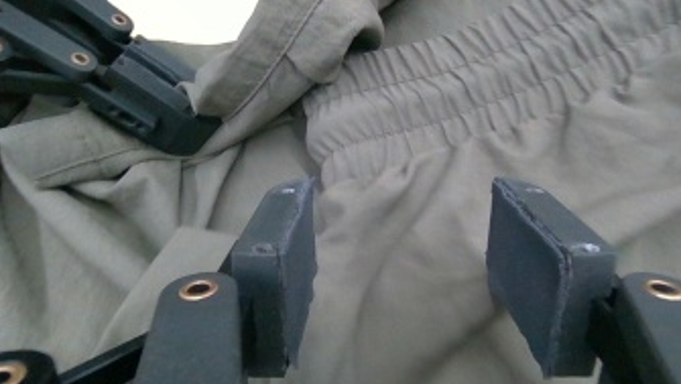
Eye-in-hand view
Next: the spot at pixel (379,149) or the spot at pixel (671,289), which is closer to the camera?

the spot at pixel (671,289)

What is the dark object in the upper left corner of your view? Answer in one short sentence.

It is another robotic gripper.

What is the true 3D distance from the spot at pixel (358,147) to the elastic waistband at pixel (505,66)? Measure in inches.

2.8 in

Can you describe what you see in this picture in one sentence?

A greyish garment with a gathered waistband lies spread out below a pair of open dark gripper jaws, while another dark gripper holds the fabric at the upper left.

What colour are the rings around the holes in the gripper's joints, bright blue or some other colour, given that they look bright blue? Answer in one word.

Copper

